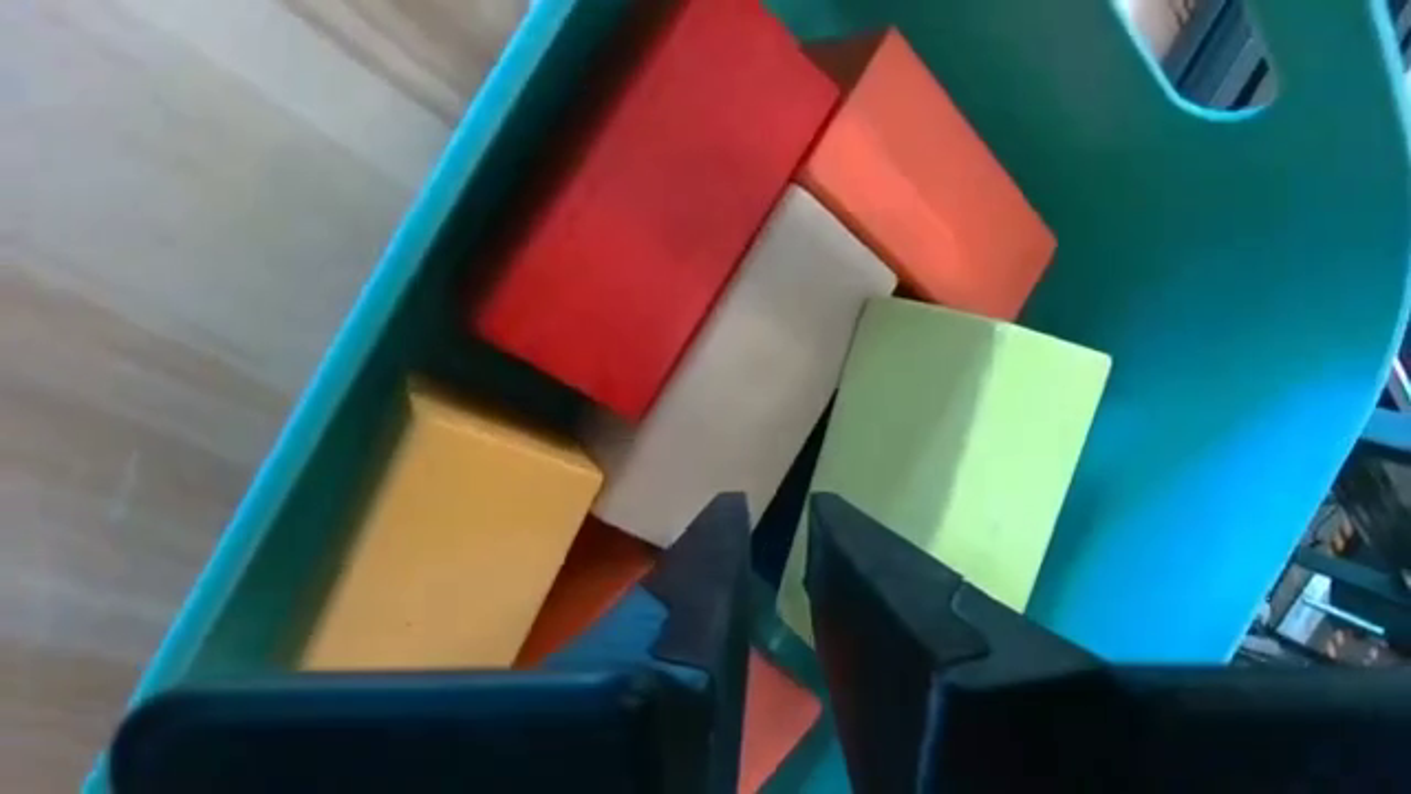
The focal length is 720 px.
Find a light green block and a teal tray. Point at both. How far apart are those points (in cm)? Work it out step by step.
Light green block: at (966, 393), depth ≈ 10.9 cm
Teal tray: at (1226, 217), depth ≈ 12.3 cm
Offset across the image ≈ 5.8 cm
Depth offset = 12.3 - 10.9 = 1.4 cm
Distance = sqrt(offset across the image^2 + depth offset^2) = sqrt(5.8^2 + 1.4^2) = 6.0 cm
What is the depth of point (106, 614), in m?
0.112
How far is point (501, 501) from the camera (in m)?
0.097
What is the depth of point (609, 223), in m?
0.099
